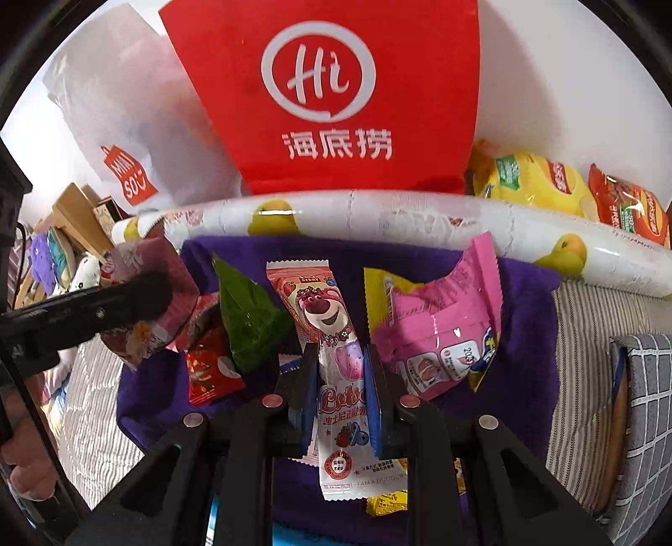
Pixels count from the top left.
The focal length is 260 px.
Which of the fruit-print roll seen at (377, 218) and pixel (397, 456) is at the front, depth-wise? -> pixel (397, 456)
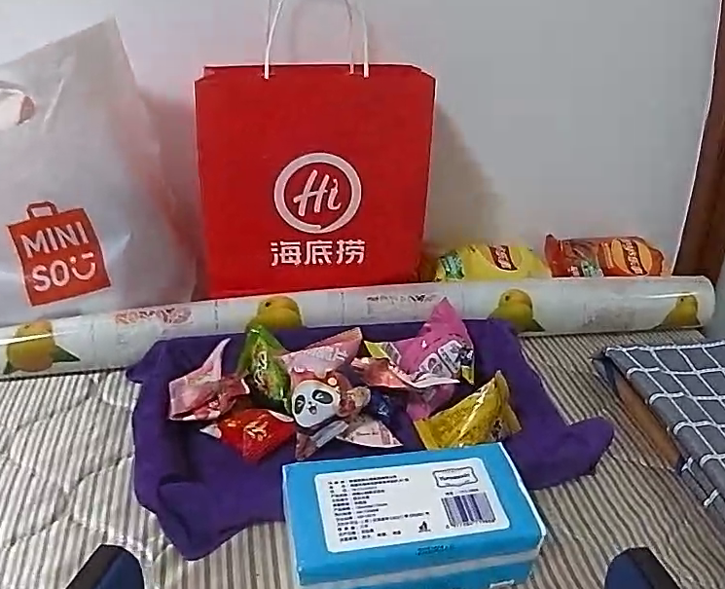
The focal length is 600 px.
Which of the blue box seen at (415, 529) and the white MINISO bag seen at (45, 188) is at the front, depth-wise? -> the blue box
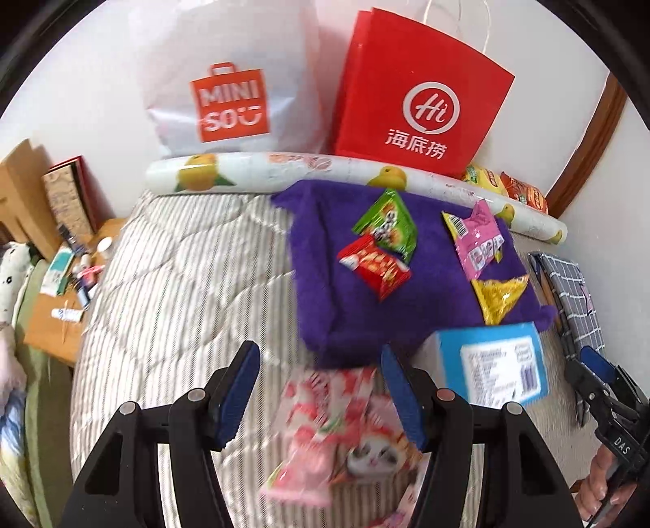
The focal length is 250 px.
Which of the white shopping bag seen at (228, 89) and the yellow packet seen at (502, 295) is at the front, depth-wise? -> the white shopping bag
